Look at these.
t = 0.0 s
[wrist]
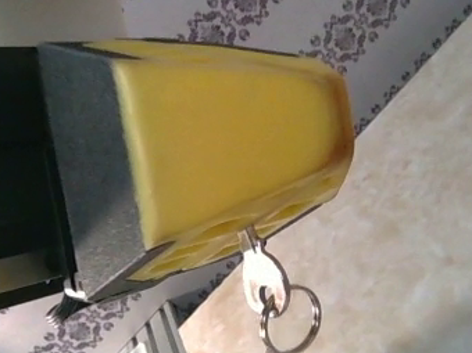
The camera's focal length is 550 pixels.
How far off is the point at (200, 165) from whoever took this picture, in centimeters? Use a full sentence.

The point at (200, 165) appears at a camera distance of 9.4 centimetres.

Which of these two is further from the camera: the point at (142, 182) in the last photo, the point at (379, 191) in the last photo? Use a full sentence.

Of the point at (142, 182) in the last photo and the point at (379, 191) in the last photo, the one farther from the camera is the point at (379, 191) in the last photo.

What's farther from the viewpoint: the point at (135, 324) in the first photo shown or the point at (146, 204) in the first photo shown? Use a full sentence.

Between the point at (135, 324) in the first photo shown and the point at (146, 204) in the first photo shown, the greater distance from the camera belongs to the point at (135, 324) in the first photo shown.

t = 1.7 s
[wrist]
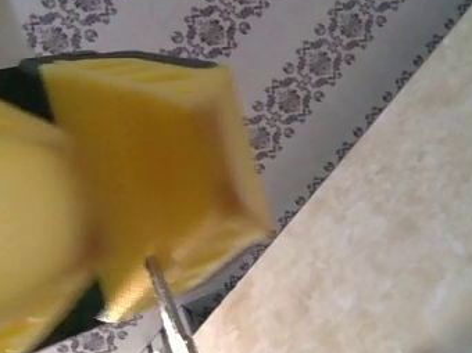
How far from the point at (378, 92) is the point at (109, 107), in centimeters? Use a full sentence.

The vector from the point at (109, 107) to the point at (378, 92) has a length of 68.2 centimetres.

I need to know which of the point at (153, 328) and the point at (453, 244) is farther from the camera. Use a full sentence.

Between the point at (153, 328) and the point at (453, 244), the greater distance from the camera belongs to the point at (153, 328).

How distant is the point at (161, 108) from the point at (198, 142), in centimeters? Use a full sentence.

The straight-line distance between the point at (198, 142) and the point at (161, 108) is 0.9 centimetres.

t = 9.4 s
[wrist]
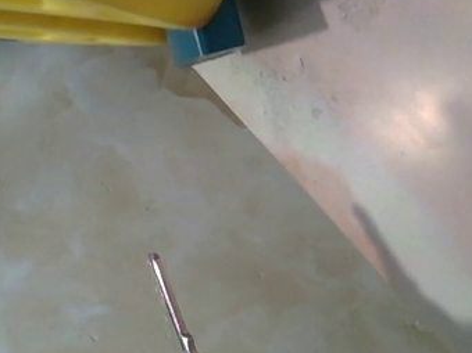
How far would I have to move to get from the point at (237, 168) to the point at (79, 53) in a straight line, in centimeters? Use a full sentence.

Going straight from the point at (237, 168) to the point at (79, 53) covers 8.0 centimetres.

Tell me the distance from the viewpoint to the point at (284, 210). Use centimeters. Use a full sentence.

The point at (284, 210) has a depth from the camera of 16.9 centimetres.

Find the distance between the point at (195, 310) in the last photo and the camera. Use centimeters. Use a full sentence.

By my estimate, the point at (195, 310) in the last photo is 15.9 centimetres from the camera.

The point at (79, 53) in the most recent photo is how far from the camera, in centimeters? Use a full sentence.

The distance between the camera and the point at (79, 53) in the most recent photo comes out to 20.7 centimetres.

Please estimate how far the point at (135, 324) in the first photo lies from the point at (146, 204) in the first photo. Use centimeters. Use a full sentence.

Between the point at (135, 324) in the first photo and the point at (146, 204) in the first photo, the distance is 71.1 centimetres.

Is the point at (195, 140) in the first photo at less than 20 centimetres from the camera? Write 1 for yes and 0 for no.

1

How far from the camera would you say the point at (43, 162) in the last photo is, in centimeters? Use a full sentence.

The distance from the camera to the point at (43, 162) in the last photo is 18.8 centimetres.

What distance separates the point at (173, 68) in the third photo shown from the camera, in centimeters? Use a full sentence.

The scene depth at the point at (173, 68) in the third photo shown is 19.8 centimetres.

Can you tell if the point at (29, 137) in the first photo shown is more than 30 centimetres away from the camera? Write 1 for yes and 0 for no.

0

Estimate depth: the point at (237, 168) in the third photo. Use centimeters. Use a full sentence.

Along the camera's viewing axis, the point at (237, 168) in the third photo is 17.7 centimetres out.

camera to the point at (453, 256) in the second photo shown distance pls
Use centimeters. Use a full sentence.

The z-distance from the camera to the point at (453, 256) in the second photo shown is 45.8 centimetres.

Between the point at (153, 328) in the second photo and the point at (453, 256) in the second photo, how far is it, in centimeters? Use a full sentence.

Measured in 3D, the distance from the point at (453, 256) in the second photo to the point at (153, 328) in the second photo is 43.5 centimetres.

